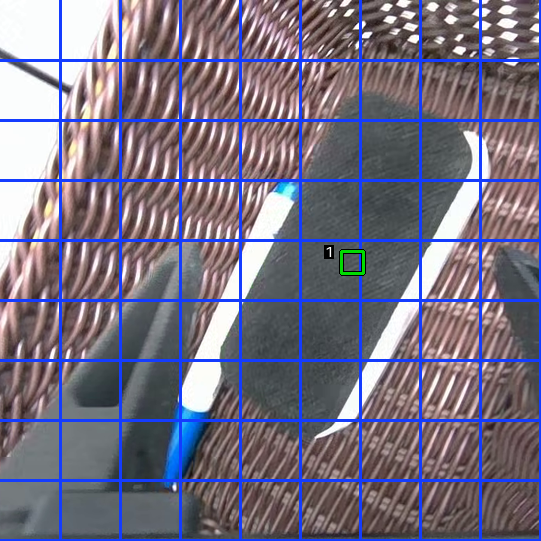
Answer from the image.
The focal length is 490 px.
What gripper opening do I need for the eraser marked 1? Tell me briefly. About 6.0 cm across.
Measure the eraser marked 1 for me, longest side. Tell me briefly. It's about 12.4 cm long.
